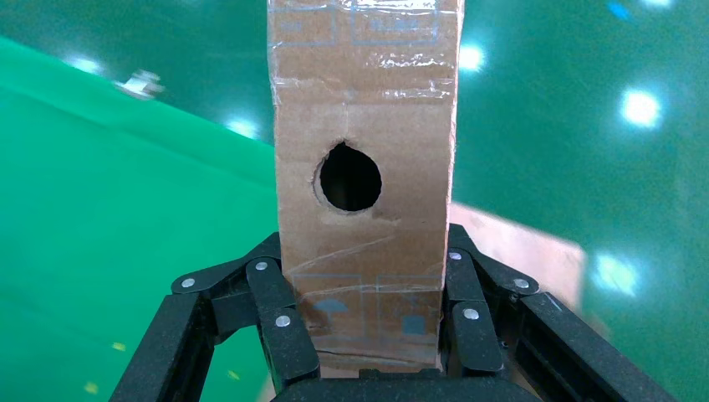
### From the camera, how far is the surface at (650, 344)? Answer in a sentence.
The camera is separated from the surface at (650, 344) by 0.454 m.

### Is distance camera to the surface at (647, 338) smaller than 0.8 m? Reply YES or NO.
YES

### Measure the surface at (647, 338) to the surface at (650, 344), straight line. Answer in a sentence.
Between the surface at (647, 338) and the surface at (650, 344), the distance is 0.007 m.

